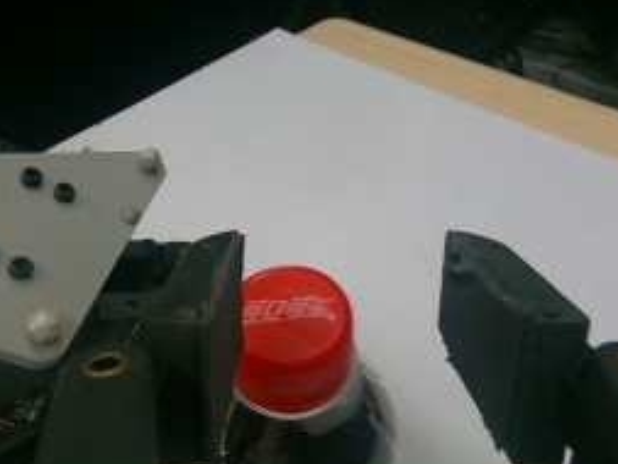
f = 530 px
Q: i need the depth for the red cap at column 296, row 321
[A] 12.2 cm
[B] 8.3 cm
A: A
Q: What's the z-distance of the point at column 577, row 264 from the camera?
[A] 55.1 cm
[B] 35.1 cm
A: B
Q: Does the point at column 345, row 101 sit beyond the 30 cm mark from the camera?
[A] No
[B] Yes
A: B
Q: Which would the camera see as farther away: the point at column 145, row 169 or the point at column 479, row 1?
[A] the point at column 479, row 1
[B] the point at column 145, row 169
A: A
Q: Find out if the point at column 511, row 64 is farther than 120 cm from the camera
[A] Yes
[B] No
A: A
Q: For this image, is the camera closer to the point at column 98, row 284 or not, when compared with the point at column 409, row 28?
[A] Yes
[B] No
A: A
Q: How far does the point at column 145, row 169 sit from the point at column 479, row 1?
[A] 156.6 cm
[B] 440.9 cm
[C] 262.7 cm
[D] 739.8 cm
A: A
